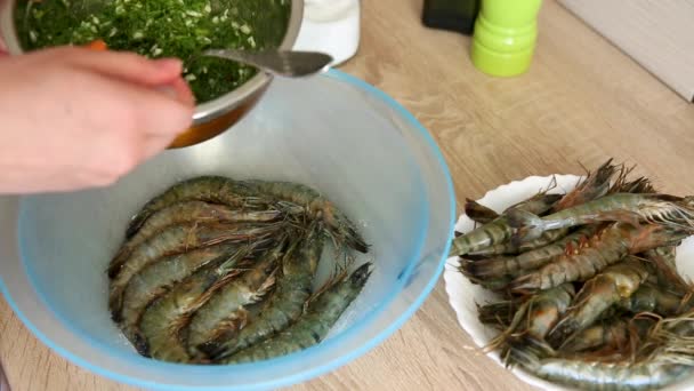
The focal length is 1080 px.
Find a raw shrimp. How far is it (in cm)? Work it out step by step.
Location: (597, 255)
Edge pixels: (510, 287), (682, 232)
Span in the image = √((682 − 510)² + (287 − 232)²) = 181 px
True span ≈ 12.5 cm
Distance from the camera = focal length × true span / span in the image = 1080 × 12.5 / 181 = 74.6 cm
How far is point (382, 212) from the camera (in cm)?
78.5
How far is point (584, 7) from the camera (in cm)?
98.1
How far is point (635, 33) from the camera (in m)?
0.938
